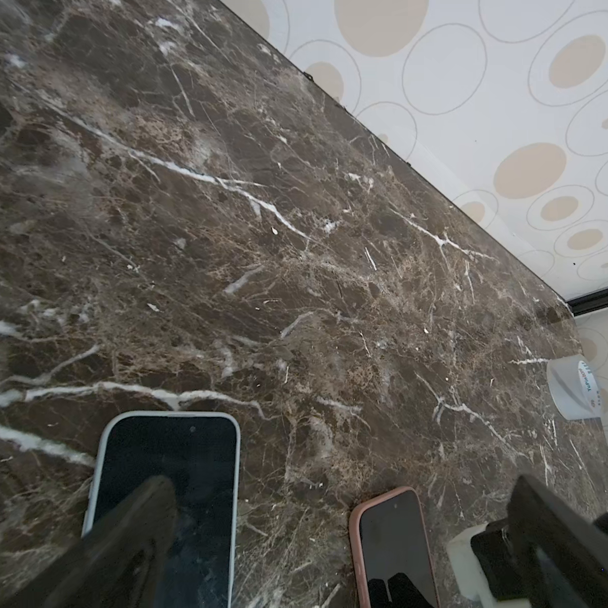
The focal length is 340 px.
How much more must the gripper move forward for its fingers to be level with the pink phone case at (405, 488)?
The pink phone case at (405, 488) is 5 inches ahead.
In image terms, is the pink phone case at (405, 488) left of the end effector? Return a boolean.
false
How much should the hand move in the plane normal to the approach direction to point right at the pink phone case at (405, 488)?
Aligning the claw with the pink phone case at (405, 488) in the gripper frame takes 2 inches right and 7 inches down.
